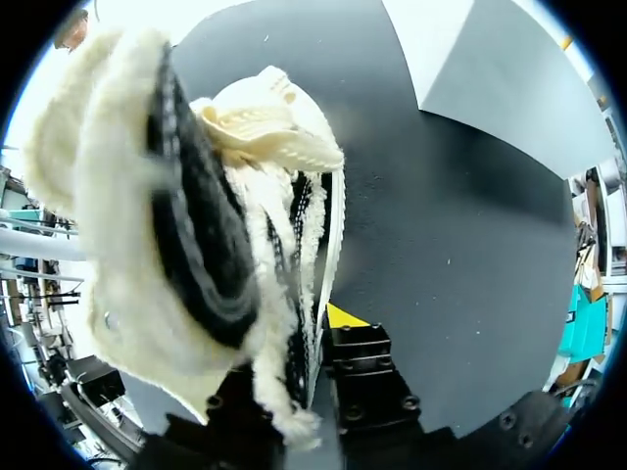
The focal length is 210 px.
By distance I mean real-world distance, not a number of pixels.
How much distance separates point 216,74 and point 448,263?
0.296 metres

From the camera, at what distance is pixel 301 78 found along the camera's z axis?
152 millimetres

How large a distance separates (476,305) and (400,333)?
72 mm

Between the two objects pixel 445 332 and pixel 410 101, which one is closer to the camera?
pixel 445 332

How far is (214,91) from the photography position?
15.9 centimetres

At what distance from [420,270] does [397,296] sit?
24mm

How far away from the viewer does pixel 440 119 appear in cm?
13.9

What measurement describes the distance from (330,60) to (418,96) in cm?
9.4

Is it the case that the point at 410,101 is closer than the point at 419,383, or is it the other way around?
the point at 419,383

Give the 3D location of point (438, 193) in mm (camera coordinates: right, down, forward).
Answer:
(93, -30, 133)

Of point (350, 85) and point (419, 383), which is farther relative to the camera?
point (350, 85)

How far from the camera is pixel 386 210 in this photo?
0.443ft

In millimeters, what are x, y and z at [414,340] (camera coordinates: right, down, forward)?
(73, 78, 124)

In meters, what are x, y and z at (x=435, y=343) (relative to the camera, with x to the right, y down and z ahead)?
(0.092, 0.084, 0.122)

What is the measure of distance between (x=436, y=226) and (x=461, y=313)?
0.242ft

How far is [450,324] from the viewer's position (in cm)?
12.3

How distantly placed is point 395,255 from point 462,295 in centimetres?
6.9

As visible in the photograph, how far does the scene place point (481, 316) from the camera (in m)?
0.120

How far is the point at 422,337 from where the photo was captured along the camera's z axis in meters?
0.123

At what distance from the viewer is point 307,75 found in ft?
0.499

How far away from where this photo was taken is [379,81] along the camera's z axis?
0.147 m
